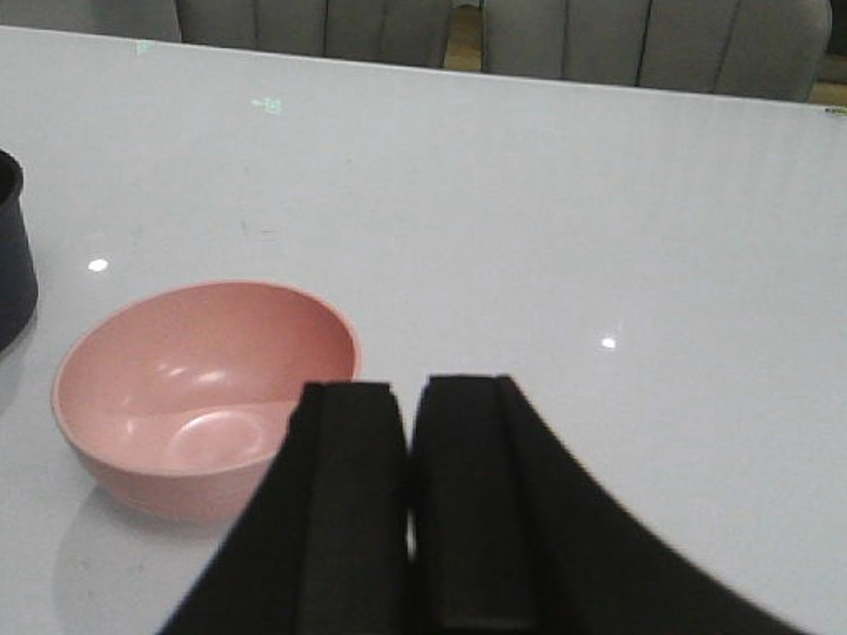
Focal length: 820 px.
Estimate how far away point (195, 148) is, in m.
0.713
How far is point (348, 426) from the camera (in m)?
0.105
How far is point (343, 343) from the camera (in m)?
0.394
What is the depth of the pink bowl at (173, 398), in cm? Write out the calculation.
Real size ≈ 12.9 cm
Opposite edges: (105, 488), (279, 286)
Size in the image = √((279 - 105)² + (488 - 286)²) = 267 px
Depth = focal length · real size / size in the image = 820 · 12.9 / 267 = 39.6 cm
